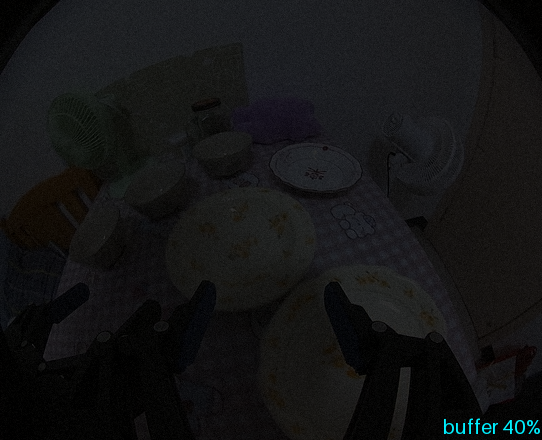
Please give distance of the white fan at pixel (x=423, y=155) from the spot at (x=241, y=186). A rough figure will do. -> It comes to 545 mm.
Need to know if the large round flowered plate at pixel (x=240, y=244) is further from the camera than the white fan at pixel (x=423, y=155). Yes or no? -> No.
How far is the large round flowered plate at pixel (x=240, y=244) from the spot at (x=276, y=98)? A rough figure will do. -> Roughly 413 mm in a straight line.
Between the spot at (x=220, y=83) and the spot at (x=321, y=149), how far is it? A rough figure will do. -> I get 324 mm.
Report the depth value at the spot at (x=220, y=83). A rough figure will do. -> Depth: 437 mm.
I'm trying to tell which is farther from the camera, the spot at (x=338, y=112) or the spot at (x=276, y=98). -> The spot at (x=338, y=112), by depth.
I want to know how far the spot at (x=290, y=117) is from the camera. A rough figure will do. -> Somewhere near 460 mm.
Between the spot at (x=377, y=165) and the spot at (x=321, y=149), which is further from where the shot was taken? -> The spot at (x=377, y=165) is the more distant one.
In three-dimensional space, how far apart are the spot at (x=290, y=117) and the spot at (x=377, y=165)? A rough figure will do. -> ~480 mm
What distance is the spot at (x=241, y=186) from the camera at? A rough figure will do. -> Around 393 mm.
